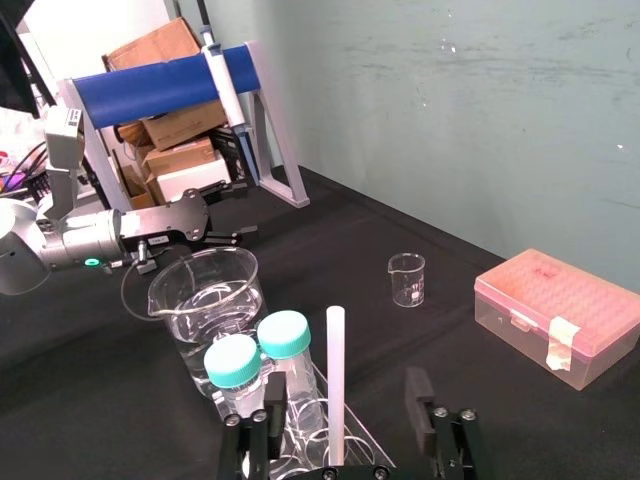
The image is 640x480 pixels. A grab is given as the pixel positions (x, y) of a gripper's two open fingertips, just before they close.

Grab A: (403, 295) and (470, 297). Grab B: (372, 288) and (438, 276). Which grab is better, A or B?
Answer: B

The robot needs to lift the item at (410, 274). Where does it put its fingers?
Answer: [[380, 285], [434, 284]]

